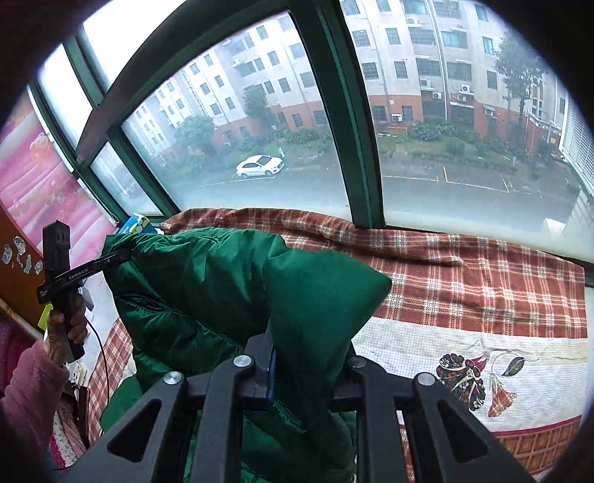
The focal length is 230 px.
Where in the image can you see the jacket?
(208, 290)

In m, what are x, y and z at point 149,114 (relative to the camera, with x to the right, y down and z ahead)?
(-0.332, -0.316, 0.352)

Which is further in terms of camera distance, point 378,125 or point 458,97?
point 378,125

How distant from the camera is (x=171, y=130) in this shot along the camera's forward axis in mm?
384

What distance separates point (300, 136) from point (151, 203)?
68.2 centimetres

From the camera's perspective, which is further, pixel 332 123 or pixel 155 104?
pixel 155 104

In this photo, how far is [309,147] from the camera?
1.072ft

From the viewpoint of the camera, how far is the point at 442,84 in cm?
16.1

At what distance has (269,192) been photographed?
0.447 meters

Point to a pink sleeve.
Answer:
(32, 379)

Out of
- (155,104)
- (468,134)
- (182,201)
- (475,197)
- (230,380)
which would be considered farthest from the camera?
(182,201)

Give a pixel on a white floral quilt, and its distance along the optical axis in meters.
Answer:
(463, 356), 0.214 meters

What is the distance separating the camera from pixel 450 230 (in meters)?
0.313

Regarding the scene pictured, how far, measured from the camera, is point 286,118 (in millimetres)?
297

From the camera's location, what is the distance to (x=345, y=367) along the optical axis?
7.5 centimetres

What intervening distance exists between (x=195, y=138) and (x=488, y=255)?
0.580 meters

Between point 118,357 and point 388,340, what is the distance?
1.974 feet

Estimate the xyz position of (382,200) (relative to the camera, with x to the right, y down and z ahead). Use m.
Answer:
(0.131, -0.086, 0.327)

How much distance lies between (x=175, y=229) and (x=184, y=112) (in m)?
0.381

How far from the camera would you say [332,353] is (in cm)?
7.4
